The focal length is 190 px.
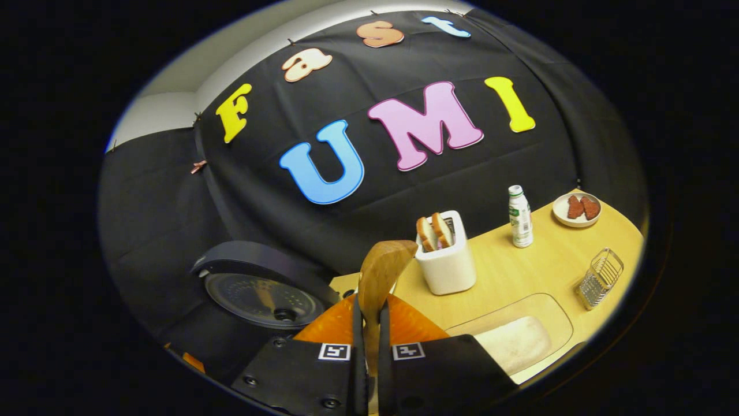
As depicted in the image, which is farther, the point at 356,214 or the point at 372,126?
the point at 356,214

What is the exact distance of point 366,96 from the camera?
0.576 meters

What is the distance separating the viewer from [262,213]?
2.268 feet

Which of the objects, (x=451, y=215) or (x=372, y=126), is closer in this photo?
(x=451, y=215)

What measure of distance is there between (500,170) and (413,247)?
0.710 m

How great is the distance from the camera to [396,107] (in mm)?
577

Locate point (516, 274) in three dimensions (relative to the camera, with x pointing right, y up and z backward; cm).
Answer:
(38.2, -18.5, -34.6)

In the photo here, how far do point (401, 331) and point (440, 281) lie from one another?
394 millimetres

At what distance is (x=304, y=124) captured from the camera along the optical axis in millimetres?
629

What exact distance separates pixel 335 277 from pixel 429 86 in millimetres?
995

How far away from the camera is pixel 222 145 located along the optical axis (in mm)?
644

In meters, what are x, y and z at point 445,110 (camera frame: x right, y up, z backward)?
(0.281, 0.427, -0.552)

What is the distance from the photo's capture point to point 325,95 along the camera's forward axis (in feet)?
1.923

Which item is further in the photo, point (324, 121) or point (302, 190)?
point (302, 190)

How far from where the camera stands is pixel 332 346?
2.43 inches

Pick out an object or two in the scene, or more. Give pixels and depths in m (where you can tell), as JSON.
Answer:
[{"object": "small bottle", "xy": [519, 216], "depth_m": 0.384}, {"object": "spoon", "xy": [380, 268], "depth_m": 0.110}, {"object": "wooden table", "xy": [548, 271]}, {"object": "white toaster", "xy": [447, 263], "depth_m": 0.382}, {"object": "wire holder", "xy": [600, 278]}, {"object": "cooker lid", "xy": [260, 294], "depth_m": 0.234}]

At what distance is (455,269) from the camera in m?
0.384

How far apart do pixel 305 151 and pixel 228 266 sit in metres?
0.608
